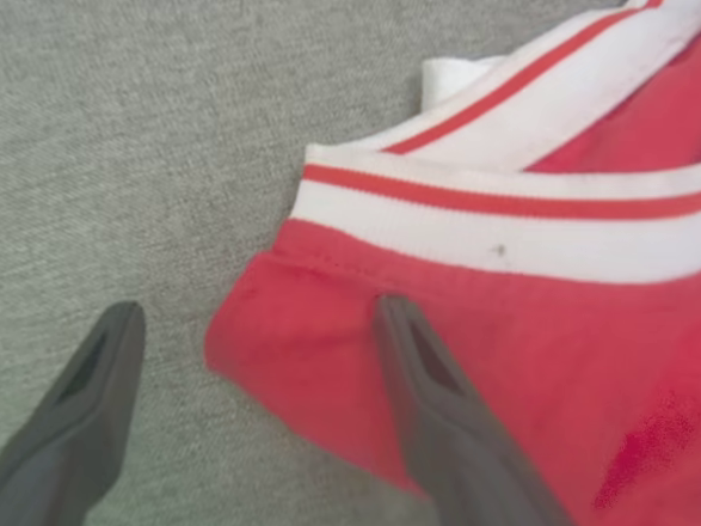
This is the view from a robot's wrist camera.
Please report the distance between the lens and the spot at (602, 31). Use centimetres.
13.6 cm

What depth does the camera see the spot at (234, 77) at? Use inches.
5.4 in

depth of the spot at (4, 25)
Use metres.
0.130 m

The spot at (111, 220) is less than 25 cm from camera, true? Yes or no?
Yes

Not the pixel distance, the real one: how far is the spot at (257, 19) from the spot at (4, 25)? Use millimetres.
60 mm

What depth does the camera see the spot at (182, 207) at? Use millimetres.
128 mm

